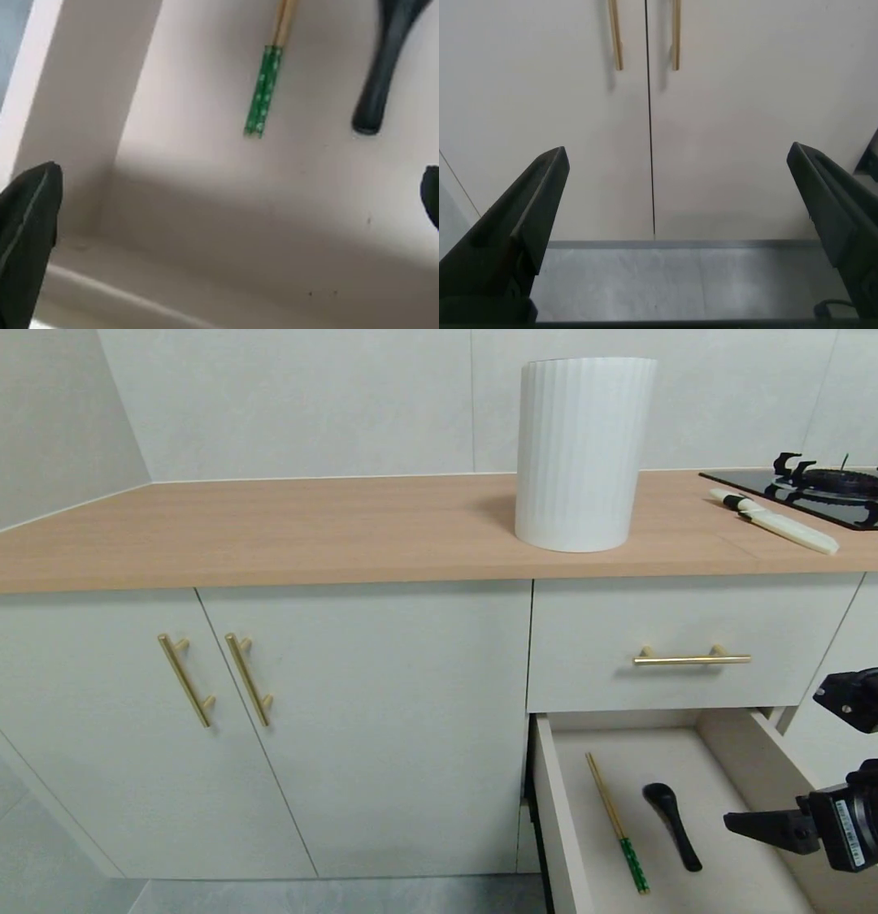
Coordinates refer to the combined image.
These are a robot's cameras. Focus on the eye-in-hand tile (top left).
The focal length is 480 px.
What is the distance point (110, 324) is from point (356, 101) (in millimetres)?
253

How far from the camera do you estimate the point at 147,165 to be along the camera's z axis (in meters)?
0.40

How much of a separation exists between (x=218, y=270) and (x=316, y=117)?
14.7 centimetres

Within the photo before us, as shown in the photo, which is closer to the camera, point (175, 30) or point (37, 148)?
point (37, 148)

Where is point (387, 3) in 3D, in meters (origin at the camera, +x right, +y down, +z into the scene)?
(0.127, -0.123, 0.374)

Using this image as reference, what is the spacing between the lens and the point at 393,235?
14.58 inches

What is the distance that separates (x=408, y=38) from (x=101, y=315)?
0.30 meters

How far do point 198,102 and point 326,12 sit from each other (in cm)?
12.6

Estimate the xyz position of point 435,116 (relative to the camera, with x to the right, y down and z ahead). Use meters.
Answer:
(0.164, -0.036, 0.371)

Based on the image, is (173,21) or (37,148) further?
(173,21)

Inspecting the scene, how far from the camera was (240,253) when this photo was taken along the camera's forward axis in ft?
1.27

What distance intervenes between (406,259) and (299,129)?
131mm

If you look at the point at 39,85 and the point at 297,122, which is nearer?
the point at 39,85

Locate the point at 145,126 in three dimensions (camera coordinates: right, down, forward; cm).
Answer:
(-6.3, -3.2, 40.5)

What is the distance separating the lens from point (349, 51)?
0.39m

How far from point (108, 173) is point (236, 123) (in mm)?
114

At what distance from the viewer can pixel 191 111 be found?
40.4cm

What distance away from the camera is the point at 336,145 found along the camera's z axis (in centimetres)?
38.4

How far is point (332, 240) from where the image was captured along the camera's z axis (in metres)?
0.38

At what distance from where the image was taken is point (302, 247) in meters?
0.38

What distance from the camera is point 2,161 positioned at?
0.27m
